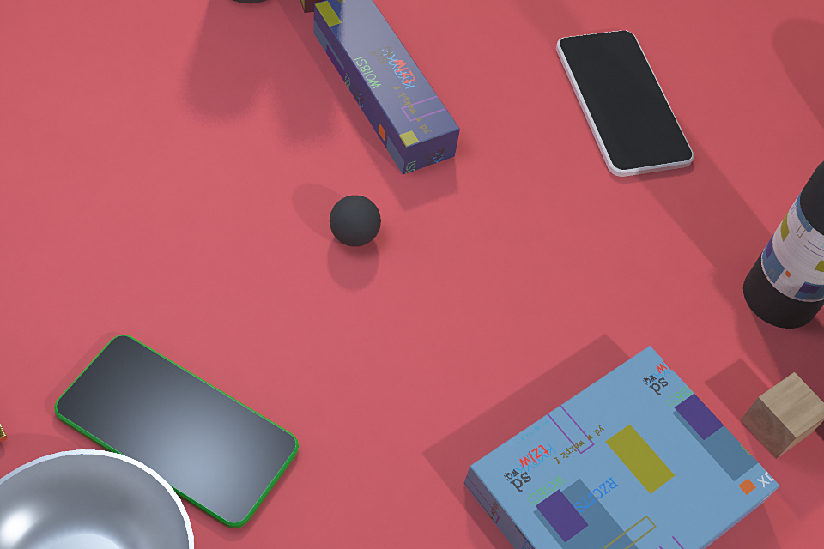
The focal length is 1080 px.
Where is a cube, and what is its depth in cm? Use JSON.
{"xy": [784, 415], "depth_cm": 75.6}
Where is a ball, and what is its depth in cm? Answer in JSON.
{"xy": [354, 220], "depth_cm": 81.4}
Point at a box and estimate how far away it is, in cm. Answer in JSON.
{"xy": [385, 83], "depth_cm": 89.2}
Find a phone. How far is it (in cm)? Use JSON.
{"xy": [178, 429], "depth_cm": 73.9}
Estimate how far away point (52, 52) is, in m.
0.93
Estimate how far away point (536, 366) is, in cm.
80.1
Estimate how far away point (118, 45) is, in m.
0.94
